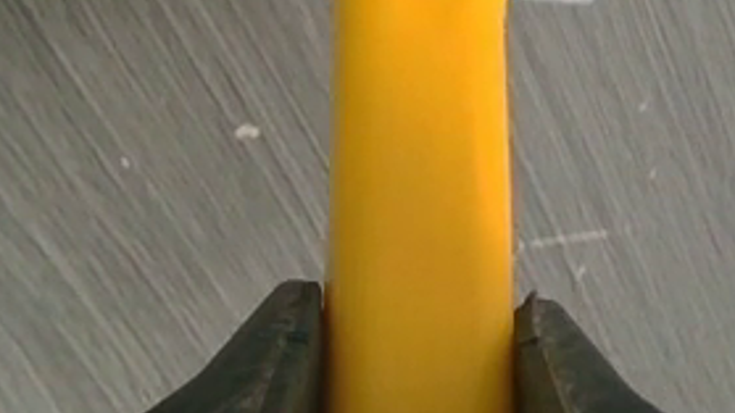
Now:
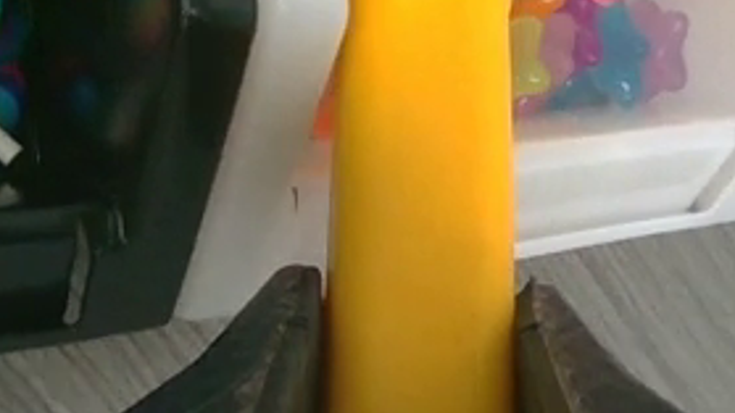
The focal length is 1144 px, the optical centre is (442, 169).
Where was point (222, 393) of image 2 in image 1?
on the gripper
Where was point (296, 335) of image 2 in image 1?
on the gripper
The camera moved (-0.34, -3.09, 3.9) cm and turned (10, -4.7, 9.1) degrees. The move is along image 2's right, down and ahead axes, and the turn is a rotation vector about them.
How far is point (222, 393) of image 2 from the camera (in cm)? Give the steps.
In image 1: it moves with the camera, so can't triangulate
Depth ≈ 10.1 cm
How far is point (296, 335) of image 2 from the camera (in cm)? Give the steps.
In image 1: it moves with the camera, so can't triangulate
Depth ≈ 11.9 cm
